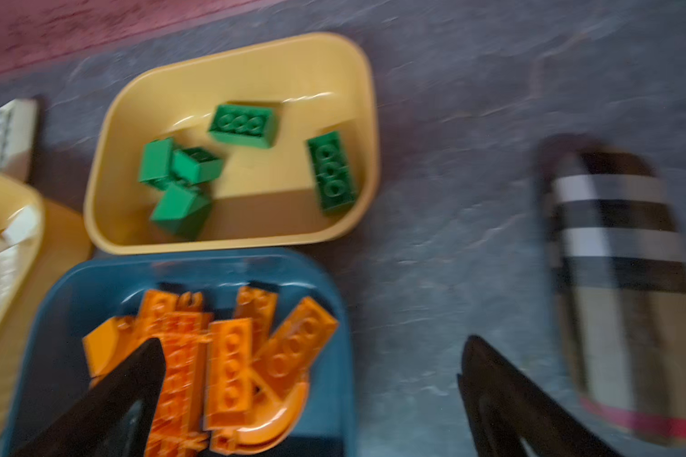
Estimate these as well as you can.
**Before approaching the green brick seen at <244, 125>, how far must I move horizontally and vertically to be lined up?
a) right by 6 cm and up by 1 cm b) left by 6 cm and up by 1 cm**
b

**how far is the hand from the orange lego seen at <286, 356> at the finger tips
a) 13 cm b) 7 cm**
a

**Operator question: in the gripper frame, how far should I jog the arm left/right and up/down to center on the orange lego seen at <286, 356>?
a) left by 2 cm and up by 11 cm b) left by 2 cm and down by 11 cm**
b

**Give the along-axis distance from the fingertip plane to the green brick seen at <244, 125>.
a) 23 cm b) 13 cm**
a

